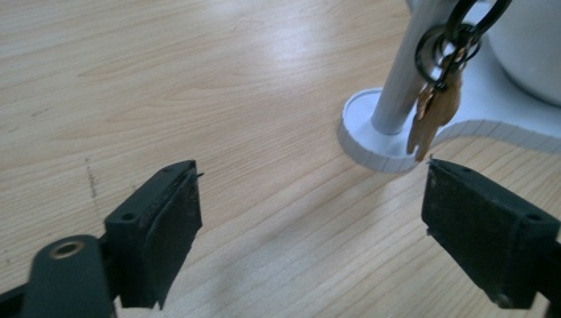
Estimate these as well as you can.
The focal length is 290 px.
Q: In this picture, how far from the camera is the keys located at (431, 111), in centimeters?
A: 13 centimetres
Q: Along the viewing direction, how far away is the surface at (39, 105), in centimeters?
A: 20 centimetres
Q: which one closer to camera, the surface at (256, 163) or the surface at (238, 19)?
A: the surface at (256, 163)
